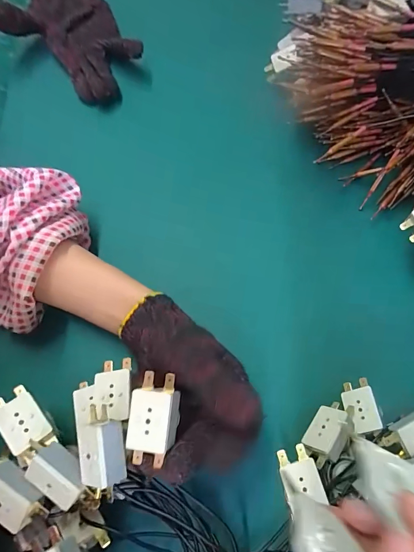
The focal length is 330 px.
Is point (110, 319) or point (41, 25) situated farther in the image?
point (41, 25)

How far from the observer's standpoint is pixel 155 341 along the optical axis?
0.861 ft

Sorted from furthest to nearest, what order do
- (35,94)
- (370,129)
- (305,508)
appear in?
(35,94), (370,129), (305,508)

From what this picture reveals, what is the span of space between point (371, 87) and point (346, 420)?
1.053 ft

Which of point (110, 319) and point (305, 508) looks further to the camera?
point (110, 319)

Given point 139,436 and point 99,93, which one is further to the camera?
point 99,93

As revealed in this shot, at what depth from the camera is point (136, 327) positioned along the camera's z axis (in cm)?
28.0

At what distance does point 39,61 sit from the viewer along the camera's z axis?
476mm

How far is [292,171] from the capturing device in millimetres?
475

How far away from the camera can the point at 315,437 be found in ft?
0.82

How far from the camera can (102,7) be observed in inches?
18.25

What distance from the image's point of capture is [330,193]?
419mm

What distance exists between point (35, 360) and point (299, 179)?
15.20 inches

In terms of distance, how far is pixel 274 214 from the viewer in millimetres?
547

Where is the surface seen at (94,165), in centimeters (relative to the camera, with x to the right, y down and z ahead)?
(-17.9, -17.6, 60.9)

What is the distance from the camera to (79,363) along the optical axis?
329 mm

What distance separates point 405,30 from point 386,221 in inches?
7.00

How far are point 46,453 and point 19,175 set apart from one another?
0.24 m

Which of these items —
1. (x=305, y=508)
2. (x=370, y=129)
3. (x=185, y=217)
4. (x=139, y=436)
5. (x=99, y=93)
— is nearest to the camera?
(x=305, y=508)

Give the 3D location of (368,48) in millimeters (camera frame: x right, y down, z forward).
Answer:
(159, -218, 333)

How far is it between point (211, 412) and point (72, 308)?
0.548ft

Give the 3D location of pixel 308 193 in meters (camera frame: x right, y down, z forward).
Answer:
(0.143, -0.111, 0.465)

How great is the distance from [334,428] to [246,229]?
41.9 centimetres
